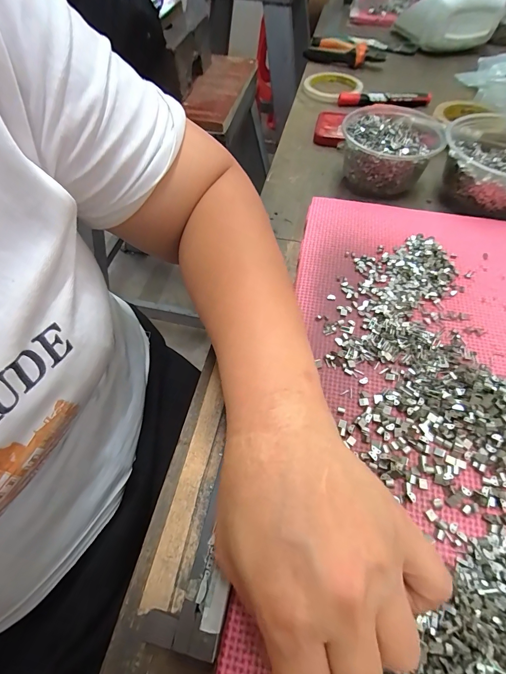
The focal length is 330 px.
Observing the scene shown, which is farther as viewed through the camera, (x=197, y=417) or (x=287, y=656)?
(x=197, y=417)

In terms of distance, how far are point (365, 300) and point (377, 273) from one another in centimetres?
3.7

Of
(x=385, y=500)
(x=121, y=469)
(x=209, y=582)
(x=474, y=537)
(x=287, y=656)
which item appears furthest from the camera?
(x=121, y=469)

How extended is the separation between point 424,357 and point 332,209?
20.1 cm

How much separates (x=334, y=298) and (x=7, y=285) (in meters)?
0.238

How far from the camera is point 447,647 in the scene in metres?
0.159

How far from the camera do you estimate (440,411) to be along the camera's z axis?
0.237 metres

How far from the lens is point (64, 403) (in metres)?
0.211

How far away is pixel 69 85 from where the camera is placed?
0.175 metres

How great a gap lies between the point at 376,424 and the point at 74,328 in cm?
21.2

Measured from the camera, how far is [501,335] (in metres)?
0.282

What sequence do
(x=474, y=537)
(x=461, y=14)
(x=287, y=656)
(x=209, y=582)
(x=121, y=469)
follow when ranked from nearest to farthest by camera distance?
(x=287, y=656)
(x=209, y=582)
(x=474, y=537)
(x=121, y=469)
(x=461, y=14)

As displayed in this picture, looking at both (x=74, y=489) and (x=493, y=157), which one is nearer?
(x=74, y=489)

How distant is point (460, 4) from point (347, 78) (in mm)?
220

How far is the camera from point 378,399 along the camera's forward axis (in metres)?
0.244

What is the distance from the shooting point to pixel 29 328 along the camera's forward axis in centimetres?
18.4

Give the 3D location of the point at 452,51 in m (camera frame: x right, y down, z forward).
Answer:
(0.387, -0.553, 0.667)

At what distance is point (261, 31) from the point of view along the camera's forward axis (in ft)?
4.555

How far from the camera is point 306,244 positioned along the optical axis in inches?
13.59

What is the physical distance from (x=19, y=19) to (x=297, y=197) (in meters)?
0.311

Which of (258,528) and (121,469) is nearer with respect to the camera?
(258,528)

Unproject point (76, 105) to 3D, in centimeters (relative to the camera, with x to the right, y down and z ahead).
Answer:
(-9.3, -12.2, 17.9)

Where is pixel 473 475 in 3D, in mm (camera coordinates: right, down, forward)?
(145, 92, 216)
